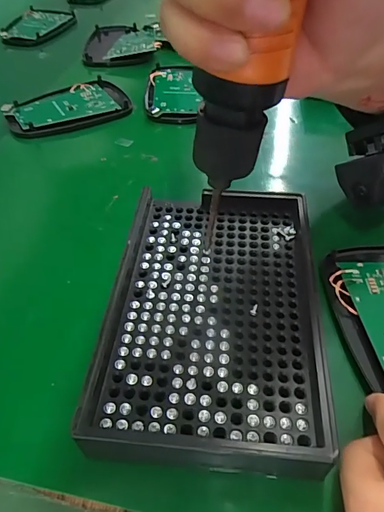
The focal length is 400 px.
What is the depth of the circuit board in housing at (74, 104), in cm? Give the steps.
Endpoints: (9, 130), (127, 95)
True size ≈ 10.1 cm
Size in the image = √((127 − 9)² + (130 − 95)²) = 123 px
Depth = focal length × true size ÷ size in the image = 400 × 10.1 ÷ 123 = 32.8 cm
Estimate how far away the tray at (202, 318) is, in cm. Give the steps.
Endpoints: (204, 190), (204, 465)
True size ≈ 12.9 cm
Size in the image = 465 − 190 = 275 px
Depth = focal length × true size ÷ size in the image = 400 × 12.9 ÷ 275 = 18.8 cm
